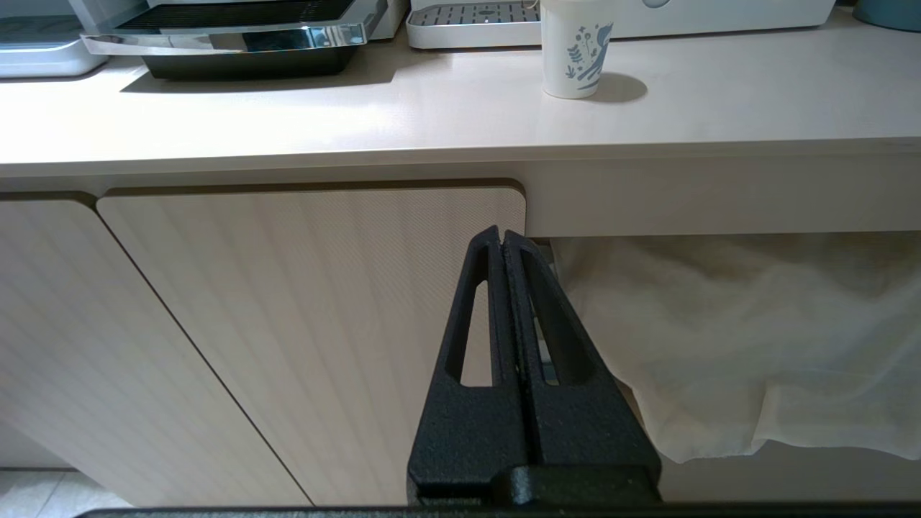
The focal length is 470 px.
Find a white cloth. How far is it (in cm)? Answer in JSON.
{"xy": [752, 328], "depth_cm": 69.1}
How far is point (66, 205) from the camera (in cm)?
44.3
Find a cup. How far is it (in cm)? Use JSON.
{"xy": [577, 24], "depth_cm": 39.7}
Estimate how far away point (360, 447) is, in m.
0.774
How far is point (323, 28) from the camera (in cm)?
46.0
